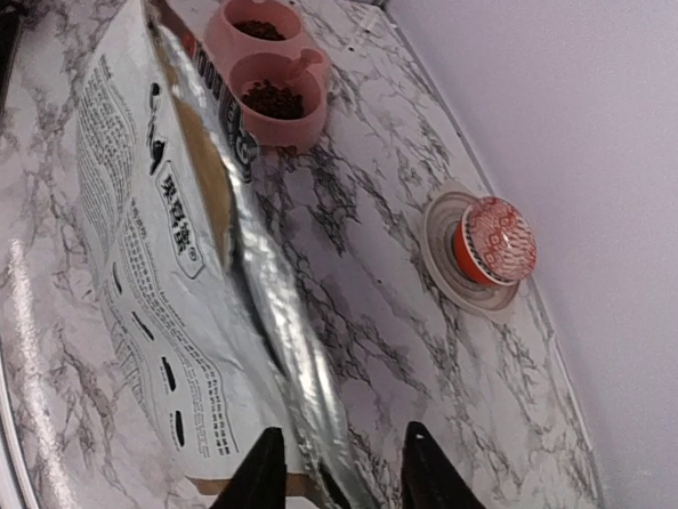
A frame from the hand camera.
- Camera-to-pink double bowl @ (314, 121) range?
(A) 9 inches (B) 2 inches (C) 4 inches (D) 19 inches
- (D)
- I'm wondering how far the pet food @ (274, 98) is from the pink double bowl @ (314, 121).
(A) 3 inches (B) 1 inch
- (A)
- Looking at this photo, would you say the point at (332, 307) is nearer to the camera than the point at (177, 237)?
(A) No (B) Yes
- (A)
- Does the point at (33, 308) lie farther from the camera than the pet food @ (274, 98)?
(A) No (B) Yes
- (A)
